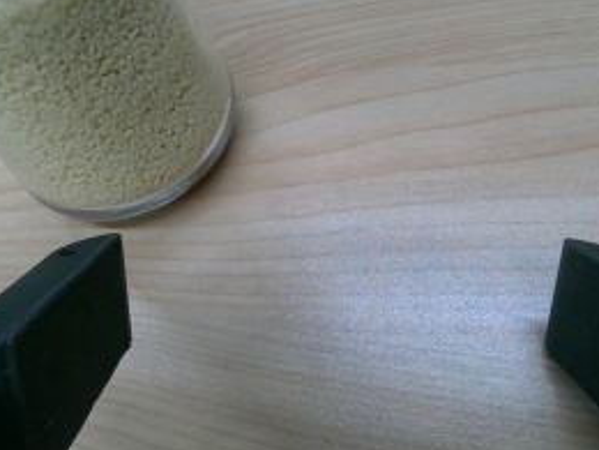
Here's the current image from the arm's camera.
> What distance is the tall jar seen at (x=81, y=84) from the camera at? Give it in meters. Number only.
0.107
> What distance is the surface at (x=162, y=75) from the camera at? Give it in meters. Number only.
0.117
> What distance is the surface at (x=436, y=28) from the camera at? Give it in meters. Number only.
0.164
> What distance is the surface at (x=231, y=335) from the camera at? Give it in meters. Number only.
0.119
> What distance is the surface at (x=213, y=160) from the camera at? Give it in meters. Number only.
0.140
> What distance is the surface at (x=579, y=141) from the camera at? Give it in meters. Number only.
0.129
